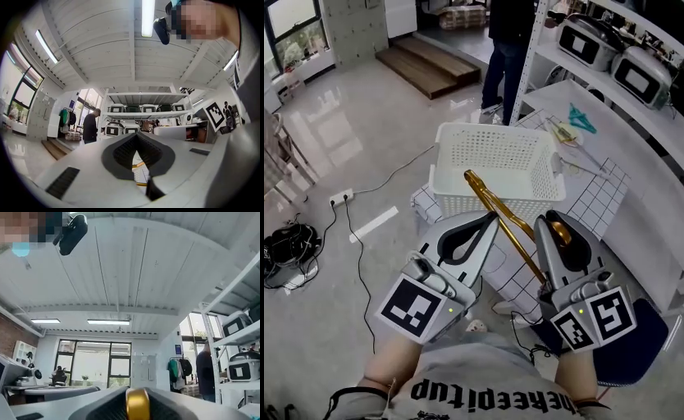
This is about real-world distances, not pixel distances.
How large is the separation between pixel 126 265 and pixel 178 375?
334.3 cm

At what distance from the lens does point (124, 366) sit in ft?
11.585

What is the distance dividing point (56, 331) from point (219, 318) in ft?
26.657

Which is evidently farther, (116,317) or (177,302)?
(116,317)

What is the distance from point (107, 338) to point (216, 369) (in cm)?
381.9

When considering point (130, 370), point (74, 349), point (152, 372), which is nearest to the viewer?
point (152, 372)

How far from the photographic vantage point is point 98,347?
3.887m

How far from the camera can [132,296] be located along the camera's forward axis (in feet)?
7.482

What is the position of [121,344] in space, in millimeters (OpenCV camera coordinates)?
(-338, 1187, 3968)

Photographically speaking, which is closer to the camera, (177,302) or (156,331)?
(177,302)

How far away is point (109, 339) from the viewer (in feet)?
13.169

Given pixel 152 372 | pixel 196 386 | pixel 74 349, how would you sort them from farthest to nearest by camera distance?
1. pixel 74 349
2. pixel 152 372
3. pixel 196 386

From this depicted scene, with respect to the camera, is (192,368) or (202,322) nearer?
(192,368)

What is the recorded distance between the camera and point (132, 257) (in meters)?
1.534

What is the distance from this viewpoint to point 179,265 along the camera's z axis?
1566 millimetres

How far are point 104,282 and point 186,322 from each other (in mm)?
4209

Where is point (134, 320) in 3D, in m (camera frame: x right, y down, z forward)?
(0.122, 0.141, 3.103)

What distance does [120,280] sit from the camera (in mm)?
1923

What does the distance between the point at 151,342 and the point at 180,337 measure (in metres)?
1.300

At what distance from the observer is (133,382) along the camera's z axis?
8.976 feet

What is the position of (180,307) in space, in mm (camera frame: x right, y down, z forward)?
(1299, -259, 2443)

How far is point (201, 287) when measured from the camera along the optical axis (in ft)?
5.561

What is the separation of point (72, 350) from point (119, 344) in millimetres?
2044
